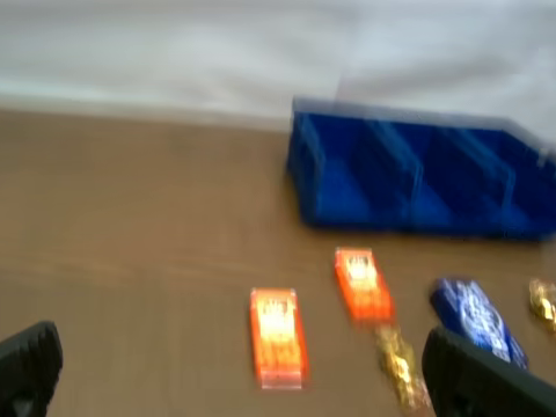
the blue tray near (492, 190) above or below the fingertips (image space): above
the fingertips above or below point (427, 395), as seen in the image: above
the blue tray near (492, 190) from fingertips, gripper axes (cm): 24.8 to the right / 8.0 down / 29.8 forward
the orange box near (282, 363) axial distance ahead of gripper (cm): 11.6
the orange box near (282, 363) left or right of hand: right
